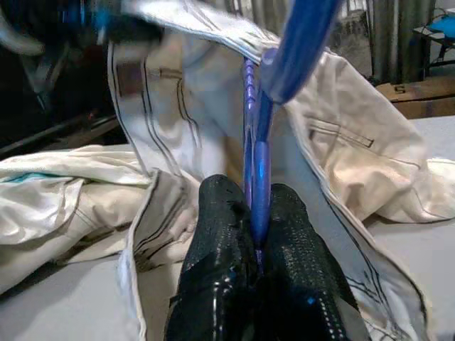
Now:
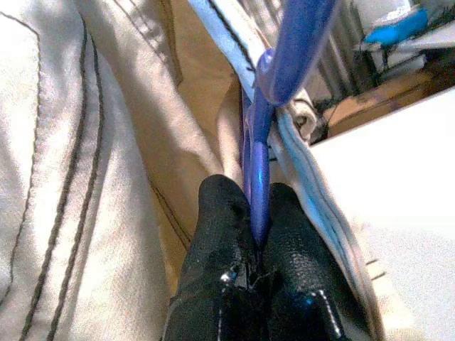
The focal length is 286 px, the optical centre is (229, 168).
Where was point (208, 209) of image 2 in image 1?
on the gripper
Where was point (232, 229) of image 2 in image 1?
on the gripper
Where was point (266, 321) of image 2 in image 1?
on the gripper
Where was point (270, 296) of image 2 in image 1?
on the gripper
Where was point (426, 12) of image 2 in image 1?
out of view
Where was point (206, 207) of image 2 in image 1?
on the gripper
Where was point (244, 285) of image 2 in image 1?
on the gripper
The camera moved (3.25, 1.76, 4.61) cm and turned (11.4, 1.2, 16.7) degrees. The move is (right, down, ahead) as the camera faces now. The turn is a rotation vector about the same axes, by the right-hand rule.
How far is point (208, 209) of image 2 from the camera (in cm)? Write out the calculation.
Same point in image 1: it moves with the camera, so can't triangulate
Depth by eye ≈ 7.7 cm
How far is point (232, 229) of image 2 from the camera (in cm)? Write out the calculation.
Same point in image 1: it moves with the camera, so can't triangulate
Depth by eye ≈ 6.8 cm
